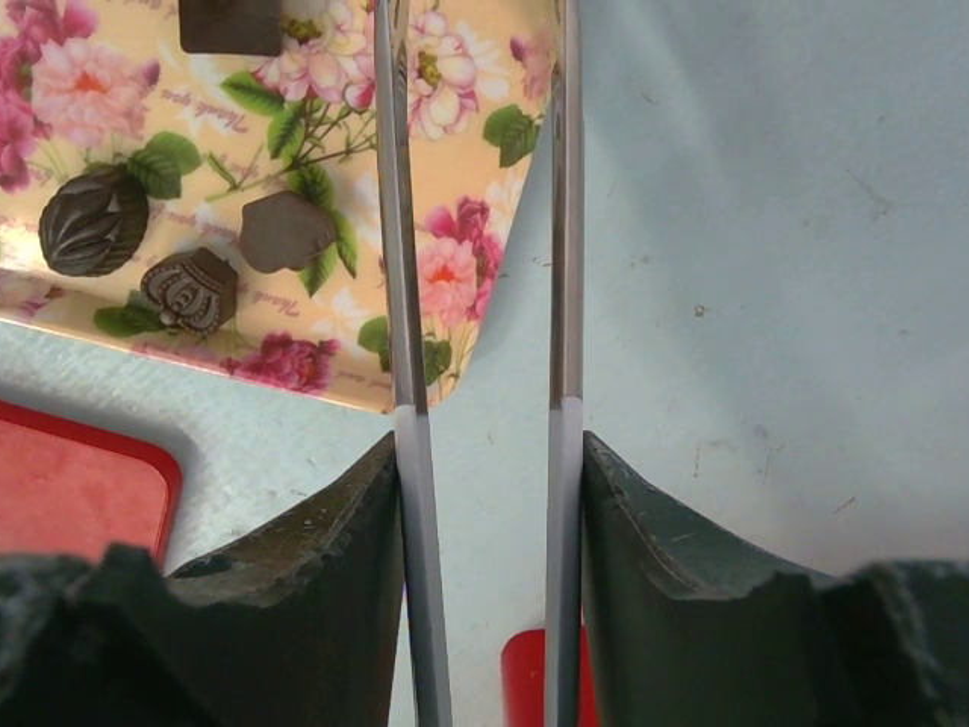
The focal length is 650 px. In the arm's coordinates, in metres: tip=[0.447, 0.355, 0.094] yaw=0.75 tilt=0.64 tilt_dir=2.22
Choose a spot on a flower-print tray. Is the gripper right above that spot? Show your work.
Flower-print tray: at (6, 91)
Where the gripper would land: (472, 358)
Gap right in the picture ≈ -0.136 m
Gap up in the picture ≈ 0.087 m
Picture right, in the arm's axes = (cos(yaw), sin(yaw)) = (cos(0.75), sin(0.75)) = (0.732, 0.682)
Picture up, in the arm's axes = (-sin(yaw), cos(yaw)) = (-0.682, 0.732)
Move = gap right × picture right + gap up × picture up = -0.136 × (0.732, 0.682) + 0.087 × (-0.682, 0.732) = (-0.159, -0.029) m
Target = tip + move = (0.447, 0.355) + (-0.159, -0.029) = (0.288, 0.326) m
Distance to move = √((-0.159)² + (-0.029)²) = 0.162 m
Lined up (within 0.02 m)? 0.162 ≥ 0.02, so no
